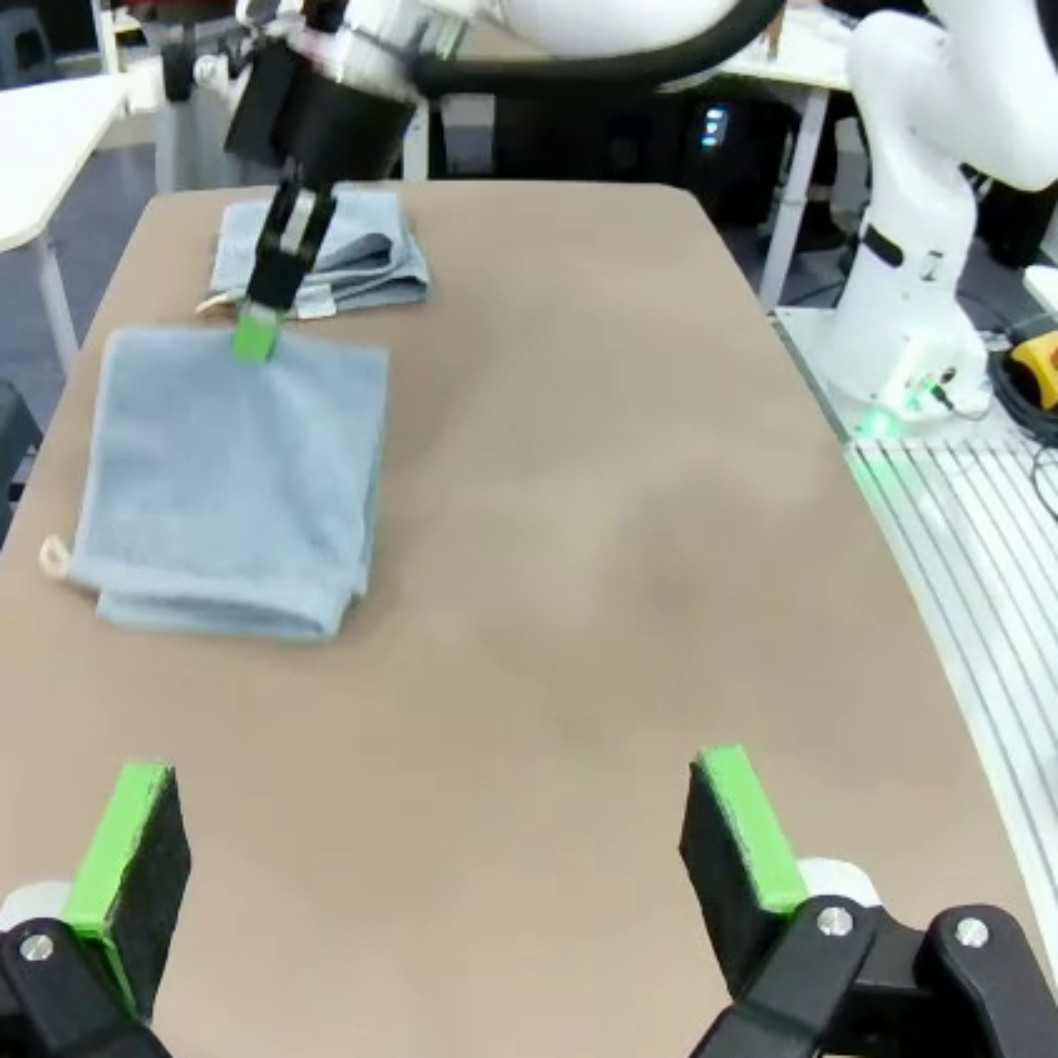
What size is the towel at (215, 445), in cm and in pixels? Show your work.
Real size ~ 17.7 cm
Opposite edges: (201, 630), (225, 333)
Size in the image = sqrt((225 - 201)**2 + (630 - 333)**2) = 298 px
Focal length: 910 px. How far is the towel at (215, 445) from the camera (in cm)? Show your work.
Distance = focal length * real size / size in the image = 910 * 17.7 / 298 = 54.1 cm
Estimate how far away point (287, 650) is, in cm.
51.2
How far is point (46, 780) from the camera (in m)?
0.448
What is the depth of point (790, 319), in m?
0.984
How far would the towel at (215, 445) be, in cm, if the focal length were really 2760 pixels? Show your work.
Distance = focal length * real size / size in the image = 2760 * 17.7 / 298 = 163.9 cm
